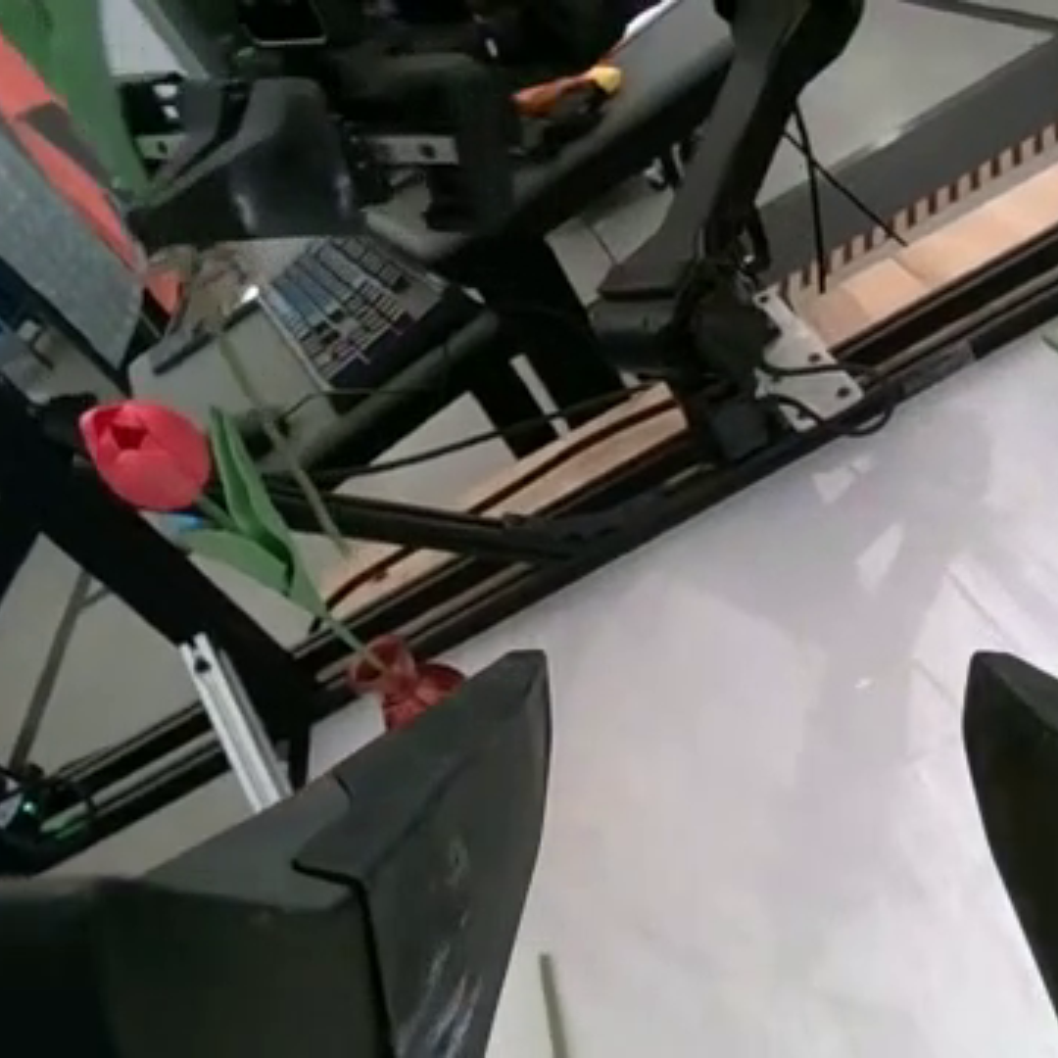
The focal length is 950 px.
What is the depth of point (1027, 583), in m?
0.502
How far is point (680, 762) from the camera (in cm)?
51.6
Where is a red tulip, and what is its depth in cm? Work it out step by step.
Location: (148, 451)
Endpoints: (89, 455), (207, 455)
Size in the image = 207 − 89 = 118 px
Actual size ≈ 3.7 cm
Distance from the camera = focal length × actual size ÷ size in the image = 950 × 3.7 ÷ 118 = 29.8 cm
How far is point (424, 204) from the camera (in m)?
0.384
